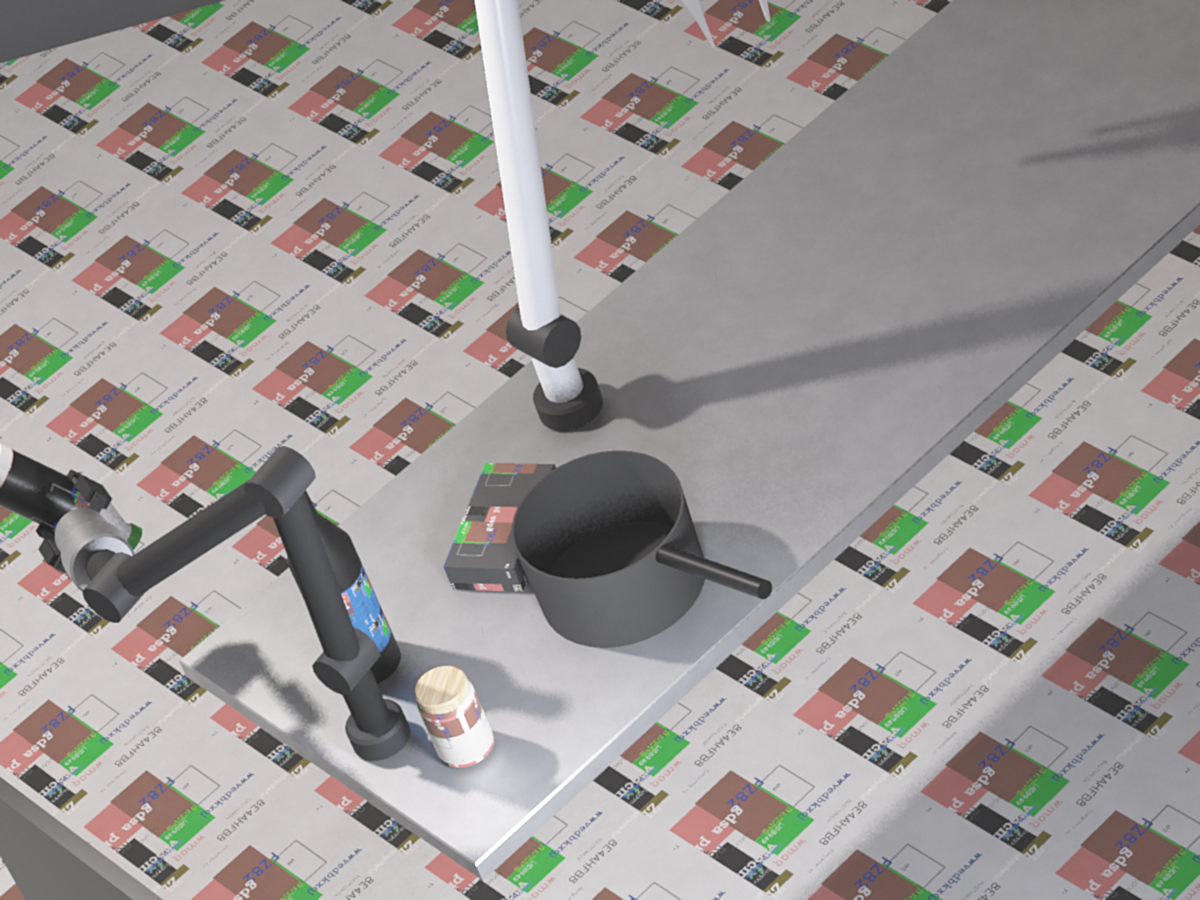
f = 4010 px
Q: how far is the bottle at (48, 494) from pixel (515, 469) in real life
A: 0.55 meters.
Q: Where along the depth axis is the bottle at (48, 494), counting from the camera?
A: 4.50 meters.
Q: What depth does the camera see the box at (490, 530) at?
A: 4.62 meters.
